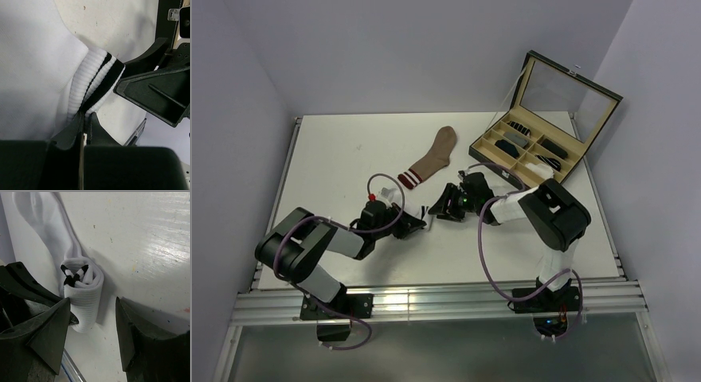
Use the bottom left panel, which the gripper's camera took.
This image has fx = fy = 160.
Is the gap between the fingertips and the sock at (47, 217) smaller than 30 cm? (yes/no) yes
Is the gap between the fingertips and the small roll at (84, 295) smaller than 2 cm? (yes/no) yes
